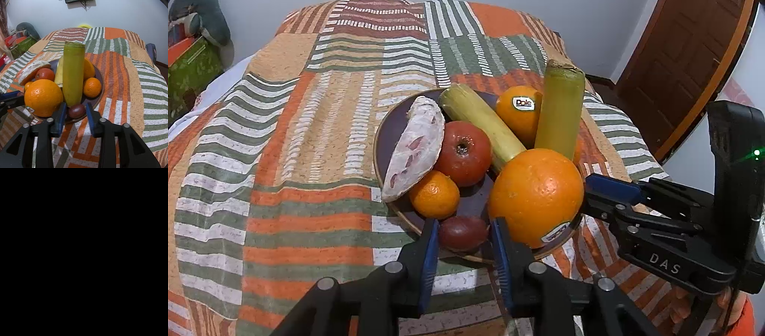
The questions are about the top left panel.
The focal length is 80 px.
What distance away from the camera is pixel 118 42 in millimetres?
276

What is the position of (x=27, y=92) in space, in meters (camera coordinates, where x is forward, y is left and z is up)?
(0.098, 0.086, -0.013)

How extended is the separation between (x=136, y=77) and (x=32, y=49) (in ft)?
1.632

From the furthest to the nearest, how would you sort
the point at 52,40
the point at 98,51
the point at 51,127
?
the point at 52,40, the point at 98,51, the point at 51,127

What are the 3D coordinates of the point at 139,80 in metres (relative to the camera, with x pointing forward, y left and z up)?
(0.172, -0.145, 0.011)

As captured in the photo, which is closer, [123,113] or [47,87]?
[47,87]

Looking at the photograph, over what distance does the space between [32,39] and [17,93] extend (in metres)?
1.598

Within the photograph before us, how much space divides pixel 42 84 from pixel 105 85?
12.4 cm

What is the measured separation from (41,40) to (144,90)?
1.817ft

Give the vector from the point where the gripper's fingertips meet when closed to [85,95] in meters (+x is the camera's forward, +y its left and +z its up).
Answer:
(0.030, -0.015, 0.015)

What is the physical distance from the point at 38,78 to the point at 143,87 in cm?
24.3

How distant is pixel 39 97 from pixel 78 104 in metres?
0.064

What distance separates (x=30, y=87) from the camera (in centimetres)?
10.1

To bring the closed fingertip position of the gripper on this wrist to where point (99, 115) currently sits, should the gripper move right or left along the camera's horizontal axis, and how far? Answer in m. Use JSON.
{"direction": "right", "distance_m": 0.032}

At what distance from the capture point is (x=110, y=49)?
25.6 centimetres

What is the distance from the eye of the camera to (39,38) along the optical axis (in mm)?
1218

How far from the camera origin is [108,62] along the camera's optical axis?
22.0 cm

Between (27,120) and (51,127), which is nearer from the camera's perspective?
(51,127)

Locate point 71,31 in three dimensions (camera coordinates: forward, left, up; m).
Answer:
(0.429, 0.073, 0.336)

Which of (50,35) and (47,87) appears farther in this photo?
(50,35)

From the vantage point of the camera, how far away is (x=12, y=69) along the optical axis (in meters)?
0.249

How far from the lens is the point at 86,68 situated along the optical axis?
151 mm

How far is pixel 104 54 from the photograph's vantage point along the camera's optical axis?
0.244 metres

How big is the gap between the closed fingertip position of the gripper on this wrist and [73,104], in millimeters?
8

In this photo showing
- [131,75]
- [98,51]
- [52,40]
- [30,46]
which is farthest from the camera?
[30,46]

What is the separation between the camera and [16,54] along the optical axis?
105.0 cm

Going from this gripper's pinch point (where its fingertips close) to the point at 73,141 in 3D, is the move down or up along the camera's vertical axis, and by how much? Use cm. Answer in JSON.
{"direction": "down", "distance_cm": 5.9}
